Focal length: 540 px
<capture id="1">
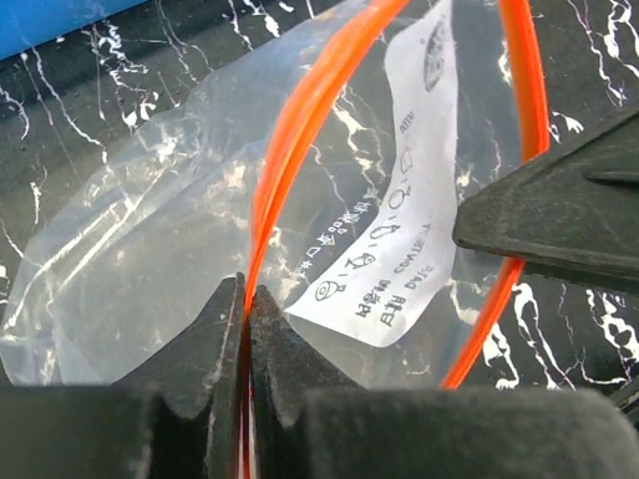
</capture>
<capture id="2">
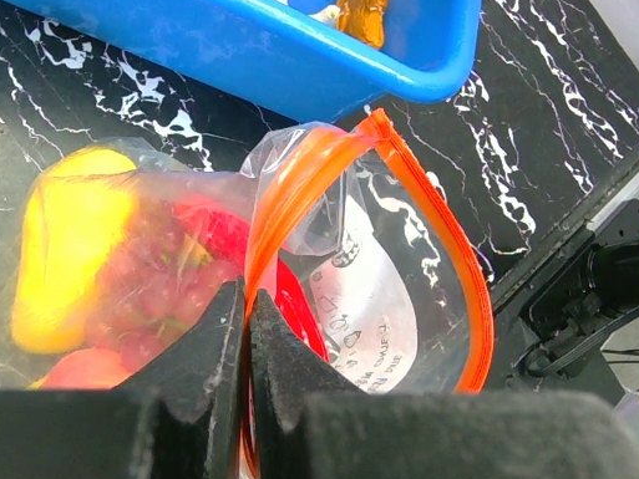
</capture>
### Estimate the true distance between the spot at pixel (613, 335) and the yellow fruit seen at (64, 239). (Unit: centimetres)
46.3

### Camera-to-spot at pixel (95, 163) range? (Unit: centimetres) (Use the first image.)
34.3

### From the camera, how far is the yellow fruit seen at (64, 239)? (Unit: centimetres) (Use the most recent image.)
25.8

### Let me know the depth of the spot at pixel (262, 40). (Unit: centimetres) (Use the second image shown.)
29.9

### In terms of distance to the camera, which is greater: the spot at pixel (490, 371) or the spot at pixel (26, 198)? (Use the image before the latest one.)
spot at pixel (490, 371)

